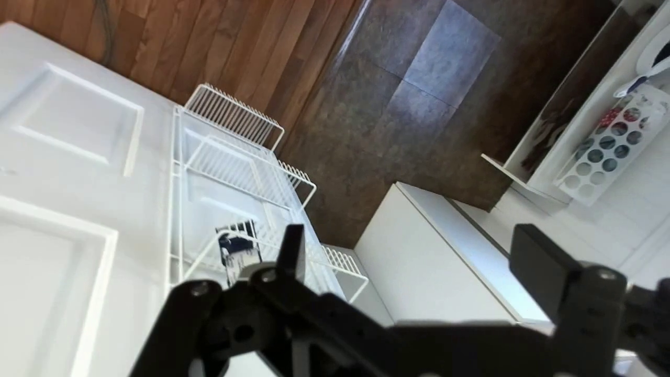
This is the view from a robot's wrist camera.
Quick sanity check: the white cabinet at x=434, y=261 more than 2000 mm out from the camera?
nope
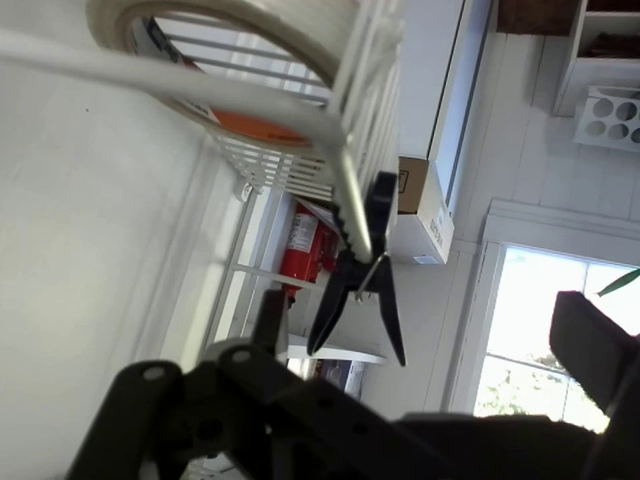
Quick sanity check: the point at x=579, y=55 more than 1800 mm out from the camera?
nope
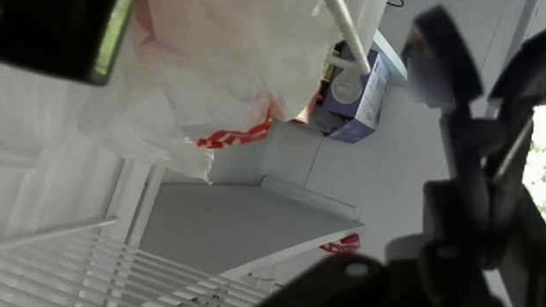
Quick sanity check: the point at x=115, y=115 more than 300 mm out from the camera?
nope
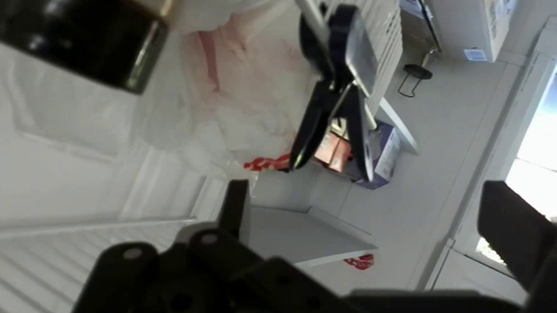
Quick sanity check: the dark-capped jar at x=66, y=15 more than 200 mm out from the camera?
nope
